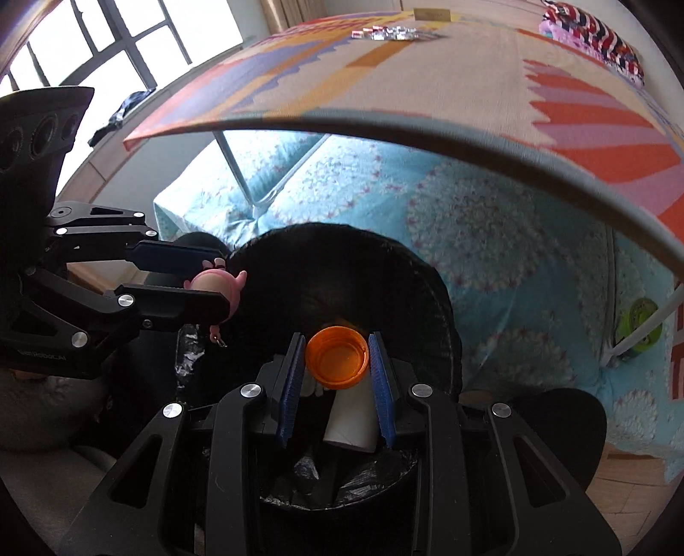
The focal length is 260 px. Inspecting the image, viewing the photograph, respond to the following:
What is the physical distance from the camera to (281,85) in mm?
143

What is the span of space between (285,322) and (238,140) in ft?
1.991

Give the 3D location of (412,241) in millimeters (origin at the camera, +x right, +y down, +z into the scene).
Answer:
(100, -53, 357)

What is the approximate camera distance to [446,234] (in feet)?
1.145

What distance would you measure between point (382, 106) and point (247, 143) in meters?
0.650

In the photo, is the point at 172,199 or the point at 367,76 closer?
the point at 367,76

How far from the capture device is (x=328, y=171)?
1.552ft

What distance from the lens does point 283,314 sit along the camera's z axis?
0.955ft

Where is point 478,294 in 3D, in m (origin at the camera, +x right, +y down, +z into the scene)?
(0.175, 0.019, 0.303)

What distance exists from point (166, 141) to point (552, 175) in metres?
1.568

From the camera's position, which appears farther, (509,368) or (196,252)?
(509,368)

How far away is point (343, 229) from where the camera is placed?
0.205 meters

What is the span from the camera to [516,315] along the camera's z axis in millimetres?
280

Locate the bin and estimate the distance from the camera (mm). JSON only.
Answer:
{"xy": [431, 274], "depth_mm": 177}

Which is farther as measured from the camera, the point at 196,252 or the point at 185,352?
the point at 185,352

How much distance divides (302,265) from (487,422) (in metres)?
0.211

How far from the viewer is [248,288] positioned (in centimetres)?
24.5

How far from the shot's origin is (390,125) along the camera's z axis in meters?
0.085
